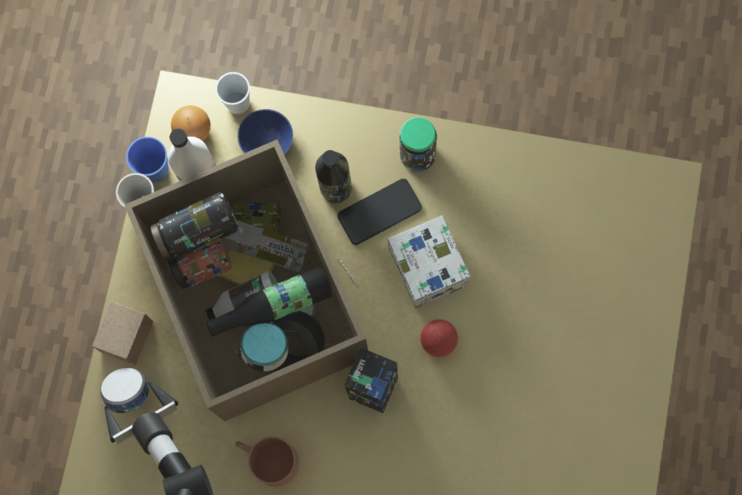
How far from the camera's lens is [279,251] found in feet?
8.17

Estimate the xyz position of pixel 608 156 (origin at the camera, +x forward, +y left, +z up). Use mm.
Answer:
(2609, -468, 179)

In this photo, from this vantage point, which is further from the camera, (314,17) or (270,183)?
(314,17)

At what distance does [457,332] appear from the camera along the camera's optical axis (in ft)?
8.19

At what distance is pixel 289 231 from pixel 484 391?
48.8cm

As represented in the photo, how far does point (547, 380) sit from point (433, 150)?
1.595ft

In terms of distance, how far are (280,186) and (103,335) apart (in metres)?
0.45

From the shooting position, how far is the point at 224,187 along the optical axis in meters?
2.50

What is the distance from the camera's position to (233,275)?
2533mm

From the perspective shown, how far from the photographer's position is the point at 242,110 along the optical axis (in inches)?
103.50

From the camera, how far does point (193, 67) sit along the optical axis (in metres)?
3.36

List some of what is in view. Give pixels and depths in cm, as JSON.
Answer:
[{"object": "can", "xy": [124, 390], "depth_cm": 243.0}, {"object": "jar", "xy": [195, 227], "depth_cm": 235.8}]

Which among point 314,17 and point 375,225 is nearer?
point 375,225

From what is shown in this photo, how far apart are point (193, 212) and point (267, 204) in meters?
0.23

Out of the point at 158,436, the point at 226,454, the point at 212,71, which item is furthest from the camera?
the point at 212,71

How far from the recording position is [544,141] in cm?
261.9

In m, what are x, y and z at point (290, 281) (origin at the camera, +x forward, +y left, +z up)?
(2.420, 0.148, -0.061)

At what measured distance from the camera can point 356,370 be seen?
2.32 metres
